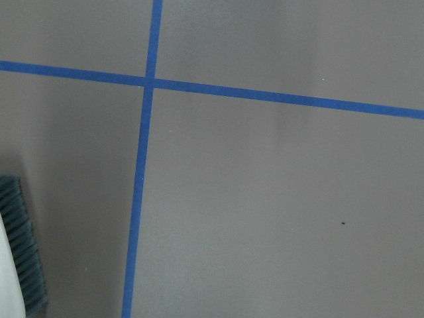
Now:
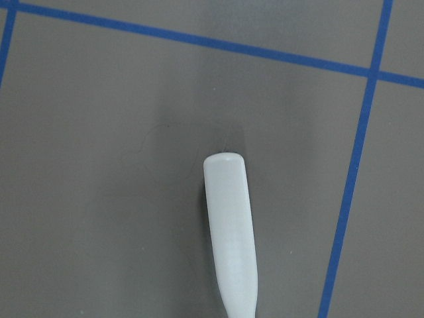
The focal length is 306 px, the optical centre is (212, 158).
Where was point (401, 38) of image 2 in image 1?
[174, 43]
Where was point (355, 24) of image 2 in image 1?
[125, 32]
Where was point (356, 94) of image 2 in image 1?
[133, 104]
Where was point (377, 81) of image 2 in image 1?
[154, 89]
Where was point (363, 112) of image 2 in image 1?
[143, 122]
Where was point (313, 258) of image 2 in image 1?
[108, 272]
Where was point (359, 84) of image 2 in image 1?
[136, 94]
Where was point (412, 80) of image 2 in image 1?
[189, 86]
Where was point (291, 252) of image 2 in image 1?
[85, 269]
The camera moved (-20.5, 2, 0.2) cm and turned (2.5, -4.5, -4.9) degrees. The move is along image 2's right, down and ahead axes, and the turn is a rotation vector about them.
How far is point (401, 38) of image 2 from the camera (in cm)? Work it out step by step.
Match in image 1: (174, 43)
Lens distortion: small
Corrected for the turn = (174, 43) rotated by (-2.5, 4.5, 4.9) degrees = (208, 57)
Parallax in x = 208 - 401 = -193 px
Pixels from centre = 208 - 212 = -4 px
Depth = (focal length * move right - pixels from centre * move ahead) / parallax = (306 * (-20.5) - (-4) * 0.2) / (-193) = (-6273 - (-0.8)) / (-193) = -6272.2 / (-193) = 32.5 cm
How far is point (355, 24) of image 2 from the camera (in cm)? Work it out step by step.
Match in image 1: (125, 32)
Lens distortion: small
Corrected for the turn = (125, 32) rotated by (-2.5, 4.5, 4.9) degrees = (162, 44)
Parallax in x = 162 - 355 = -193 px
Pixels from centre = 162 - 212 = -50 px
Depth = (focal length * move right - pixels from centre * move ahead) / parallax = (306 * (-20.5) - (-50) * 0.2) / (-193) = (-6273 - (-10)) / (-193) = -6263 / (-193) = 32.5 cm
